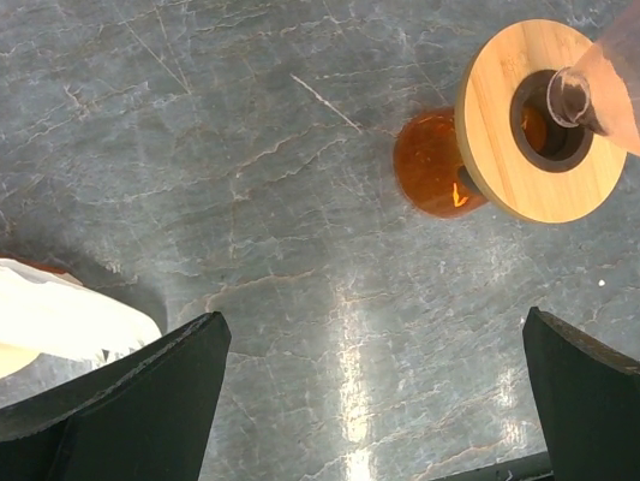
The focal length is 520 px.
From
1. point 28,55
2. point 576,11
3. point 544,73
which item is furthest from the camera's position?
point 576,11

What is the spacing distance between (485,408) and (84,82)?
397 mm

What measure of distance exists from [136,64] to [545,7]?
14.07 inches

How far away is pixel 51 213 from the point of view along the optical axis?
0.36m

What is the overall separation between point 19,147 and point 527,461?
0.47m

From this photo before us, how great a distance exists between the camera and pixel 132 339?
0.34 m

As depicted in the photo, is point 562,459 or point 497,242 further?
point 497,242

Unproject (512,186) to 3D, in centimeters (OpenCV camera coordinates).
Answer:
(11.0, -3.1, 28.7)

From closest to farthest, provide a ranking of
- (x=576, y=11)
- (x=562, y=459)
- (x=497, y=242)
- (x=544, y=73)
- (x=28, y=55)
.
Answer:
(x=562, y=459), (x=544, y=73), (x=28, y=55), (x=497, y=242), (x=576, y=11)

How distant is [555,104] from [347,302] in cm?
20.8

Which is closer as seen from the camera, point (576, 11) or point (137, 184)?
point (137, 184)

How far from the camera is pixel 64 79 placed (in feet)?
1.20

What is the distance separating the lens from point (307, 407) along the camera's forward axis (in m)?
0.40

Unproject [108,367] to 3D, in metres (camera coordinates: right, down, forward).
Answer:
(-0.042, 0.025, 0.107)

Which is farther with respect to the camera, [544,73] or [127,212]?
[127,212]

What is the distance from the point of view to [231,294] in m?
0.39

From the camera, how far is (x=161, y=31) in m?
0.38

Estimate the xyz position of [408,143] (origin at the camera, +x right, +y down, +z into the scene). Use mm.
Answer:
(73, -78, 418)

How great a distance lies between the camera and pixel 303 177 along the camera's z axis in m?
0.40

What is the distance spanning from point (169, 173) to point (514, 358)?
1.061ft

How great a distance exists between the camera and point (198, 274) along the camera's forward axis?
381 millimetres

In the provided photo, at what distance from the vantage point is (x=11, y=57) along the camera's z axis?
35.7 cm

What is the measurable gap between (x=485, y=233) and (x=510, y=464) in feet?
0.69
